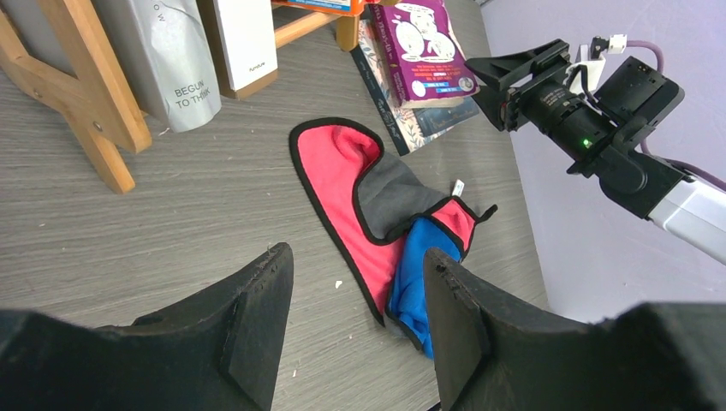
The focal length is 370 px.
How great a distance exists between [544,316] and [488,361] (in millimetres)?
15

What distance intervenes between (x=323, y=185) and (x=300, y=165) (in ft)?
0.121

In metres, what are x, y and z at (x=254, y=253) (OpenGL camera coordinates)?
(-0.110, -0.046, -0.376)

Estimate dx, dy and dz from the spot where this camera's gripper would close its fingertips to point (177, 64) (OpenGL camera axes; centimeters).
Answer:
(-9.7, 9.5, -4.8)

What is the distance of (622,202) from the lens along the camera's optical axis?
412 millimetres

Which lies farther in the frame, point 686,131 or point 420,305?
point 686,131

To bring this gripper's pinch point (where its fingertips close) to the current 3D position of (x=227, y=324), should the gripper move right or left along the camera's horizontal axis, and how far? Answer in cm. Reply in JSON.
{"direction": "left", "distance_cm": 2.6}

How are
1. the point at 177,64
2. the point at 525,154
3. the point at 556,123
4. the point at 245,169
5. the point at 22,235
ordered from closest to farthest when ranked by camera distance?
1. the point at 177,64
2. the point at 22,235
3. the point at 245,169
4. the point at 556,123
5. the point at 525,154

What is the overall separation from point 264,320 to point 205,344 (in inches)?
1.54

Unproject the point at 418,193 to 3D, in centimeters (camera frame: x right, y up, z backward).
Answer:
(7.8, 2.0, -51.9)

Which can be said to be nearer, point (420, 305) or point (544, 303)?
point (420, 305)

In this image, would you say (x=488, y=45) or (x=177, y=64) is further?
(x=488, y=45)

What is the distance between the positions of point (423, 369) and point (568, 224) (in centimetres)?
45.0

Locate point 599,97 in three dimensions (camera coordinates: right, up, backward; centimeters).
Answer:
(27.3, 12.8, -42.2)

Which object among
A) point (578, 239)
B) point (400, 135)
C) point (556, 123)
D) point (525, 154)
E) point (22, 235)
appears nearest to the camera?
point (22, 235)

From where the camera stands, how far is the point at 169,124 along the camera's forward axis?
8.37 inches

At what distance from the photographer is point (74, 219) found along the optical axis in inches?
11.27

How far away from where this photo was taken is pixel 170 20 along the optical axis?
18.7cm

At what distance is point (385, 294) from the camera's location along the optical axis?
470mm

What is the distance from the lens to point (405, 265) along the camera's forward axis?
0.474 metres

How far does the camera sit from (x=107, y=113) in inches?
8.40

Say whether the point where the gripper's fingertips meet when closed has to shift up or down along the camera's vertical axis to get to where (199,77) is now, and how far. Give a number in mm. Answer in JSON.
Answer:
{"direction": "up", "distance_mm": 92}

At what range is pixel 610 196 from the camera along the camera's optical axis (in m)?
0.422

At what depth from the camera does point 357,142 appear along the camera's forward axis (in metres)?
0.467

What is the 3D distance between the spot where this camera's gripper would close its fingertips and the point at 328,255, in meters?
0.288

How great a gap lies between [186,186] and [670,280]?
30.13 inches

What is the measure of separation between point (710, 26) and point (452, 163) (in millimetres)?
440
